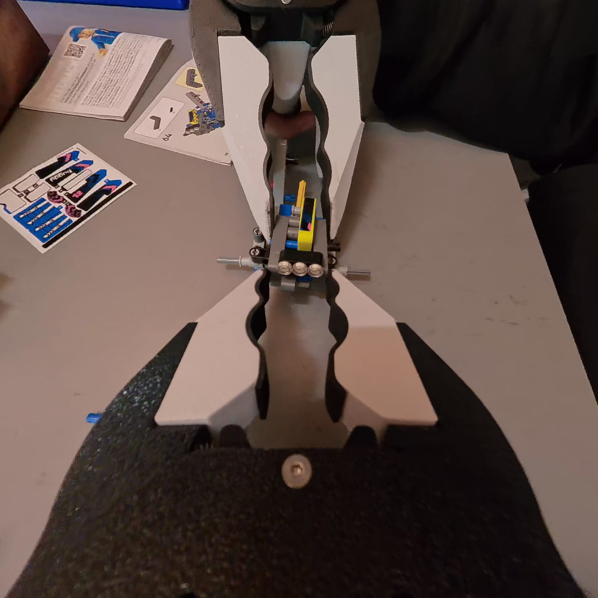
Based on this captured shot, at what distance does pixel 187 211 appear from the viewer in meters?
0.199

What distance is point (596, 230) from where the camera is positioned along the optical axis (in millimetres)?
187

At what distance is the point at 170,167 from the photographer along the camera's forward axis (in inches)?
8.52

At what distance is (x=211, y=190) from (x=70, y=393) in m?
0.169

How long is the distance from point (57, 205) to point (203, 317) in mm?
200

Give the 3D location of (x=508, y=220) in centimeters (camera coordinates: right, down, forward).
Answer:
(16.9, -6.3, 20.2)

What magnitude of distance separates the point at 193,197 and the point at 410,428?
0.705 ft

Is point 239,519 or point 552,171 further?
point 552,171

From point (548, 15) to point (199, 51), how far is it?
256mm

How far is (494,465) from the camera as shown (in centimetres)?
5.5

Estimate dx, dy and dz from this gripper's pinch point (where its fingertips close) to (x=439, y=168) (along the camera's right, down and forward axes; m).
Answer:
(0.125, -0.101, 0.070)

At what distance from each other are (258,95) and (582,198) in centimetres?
25.4

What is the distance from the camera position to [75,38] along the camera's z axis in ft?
0.876

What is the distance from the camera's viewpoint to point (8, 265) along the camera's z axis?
0.177 metres

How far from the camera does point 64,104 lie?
24.0cm

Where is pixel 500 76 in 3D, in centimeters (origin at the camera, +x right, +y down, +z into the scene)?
(16.1, -17.9, 20.1)

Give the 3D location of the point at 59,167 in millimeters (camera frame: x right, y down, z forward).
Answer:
(-203, -112, 213)

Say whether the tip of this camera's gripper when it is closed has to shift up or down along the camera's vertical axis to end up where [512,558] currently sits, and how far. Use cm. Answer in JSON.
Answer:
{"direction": "down", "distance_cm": 5.6}

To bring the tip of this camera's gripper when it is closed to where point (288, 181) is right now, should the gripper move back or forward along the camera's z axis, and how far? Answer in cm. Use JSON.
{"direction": "forward", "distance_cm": 6.1}

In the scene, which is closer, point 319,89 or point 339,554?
point 339,554

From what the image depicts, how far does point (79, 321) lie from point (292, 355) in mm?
140

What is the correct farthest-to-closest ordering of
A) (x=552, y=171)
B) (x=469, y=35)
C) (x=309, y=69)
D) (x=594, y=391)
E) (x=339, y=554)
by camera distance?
(x=552, y=171)
(x=469, y=35)
(x=594, y=391)
(x=309, y=69)
(x=339, y=554)

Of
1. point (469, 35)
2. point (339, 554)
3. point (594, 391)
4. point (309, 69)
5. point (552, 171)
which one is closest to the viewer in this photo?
point (339, 554)

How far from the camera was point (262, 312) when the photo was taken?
107 millimetres

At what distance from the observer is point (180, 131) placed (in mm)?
233

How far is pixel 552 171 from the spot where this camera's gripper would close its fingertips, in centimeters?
29.0
